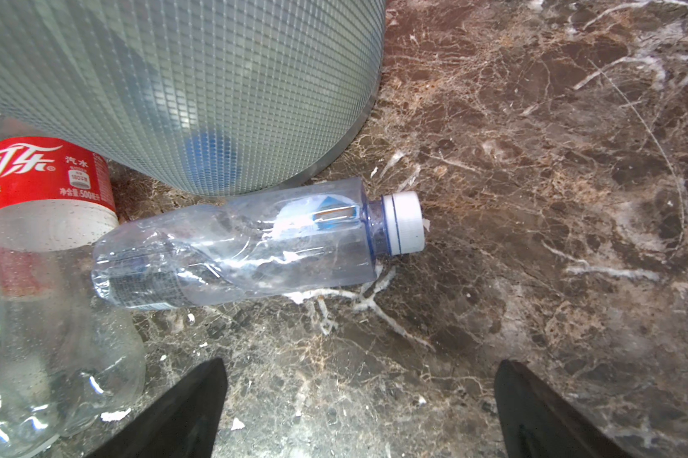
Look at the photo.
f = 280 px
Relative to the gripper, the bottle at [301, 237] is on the left.
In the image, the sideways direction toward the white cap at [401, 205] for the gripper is right.
